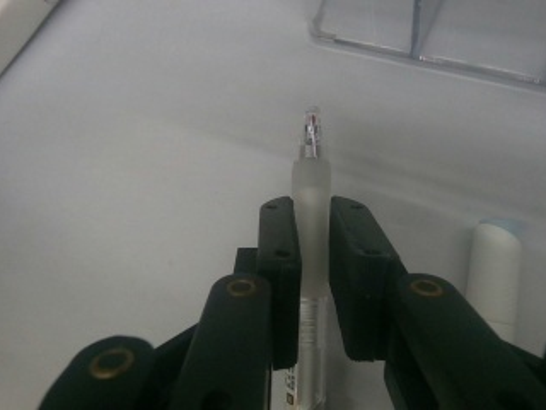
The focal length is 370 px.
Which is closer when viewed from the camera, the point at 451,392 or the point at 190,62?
the point at 451,392

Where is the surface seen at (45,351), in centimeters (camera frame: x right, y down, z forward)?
(-9.6, 6.2, 15.5)

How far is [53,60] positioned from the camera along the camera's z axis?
0.187 metres

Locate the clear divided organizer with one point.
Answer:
[461,40]

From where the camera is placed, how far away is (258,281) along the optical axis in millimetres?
71

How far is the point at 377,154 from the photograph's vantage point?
0.129m

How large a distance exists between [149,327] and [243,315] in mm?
96

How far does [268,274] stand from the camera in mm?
73

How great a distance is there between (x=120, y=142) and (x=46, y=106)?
5.2cm

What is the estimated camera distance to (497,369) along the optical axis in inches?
1.97

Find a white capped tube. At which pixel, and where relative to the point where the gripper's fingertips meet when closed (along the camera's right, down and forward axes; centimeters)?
[495, 274], offset (5.3, 1.2, -1.1)

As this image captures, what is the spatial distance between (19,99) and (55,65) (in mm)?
26

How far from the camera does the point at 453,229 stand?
0.385 feet

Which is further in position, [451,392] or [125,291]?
[125,291]

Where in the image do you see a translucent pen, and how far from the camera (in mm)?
[311,257], 92 mm

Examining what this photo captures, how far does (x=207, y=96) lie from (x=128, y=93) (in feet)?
0.134

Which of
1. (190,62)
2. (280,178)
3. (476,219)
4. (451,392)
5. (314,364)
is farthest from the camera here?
(190,62)

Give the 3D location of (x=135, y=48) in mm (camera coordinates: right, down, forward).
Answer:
(-64, -73, 172)

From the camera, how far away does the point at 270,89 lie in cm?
14.7

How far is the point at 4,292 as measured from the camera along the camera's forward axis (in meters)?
0.167
